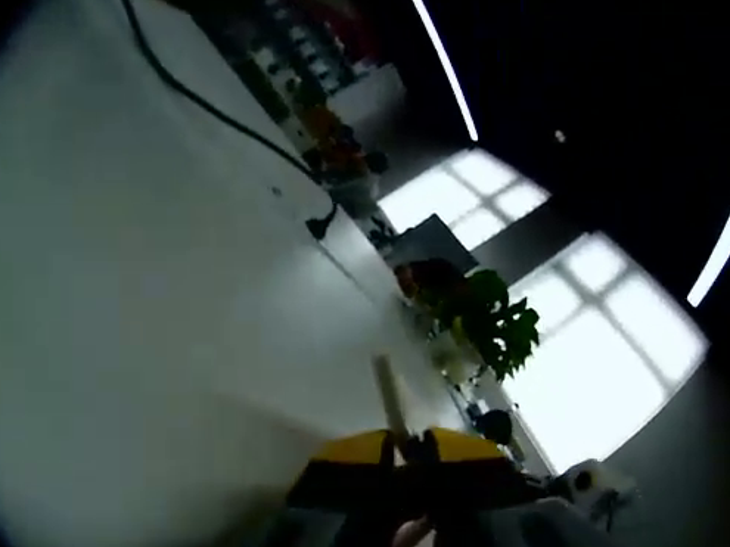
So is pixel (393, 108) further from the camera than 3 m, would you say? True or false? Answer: True
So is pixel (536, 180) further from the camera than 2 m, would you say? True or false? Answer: True
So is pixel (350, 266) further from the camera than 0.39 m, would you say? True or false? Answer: True
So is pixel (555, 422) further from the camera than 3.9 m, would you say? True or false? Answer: False
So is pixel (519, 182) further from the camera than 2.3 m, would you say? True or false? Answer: True
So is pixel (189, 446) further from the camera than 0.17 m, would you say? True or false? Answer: False
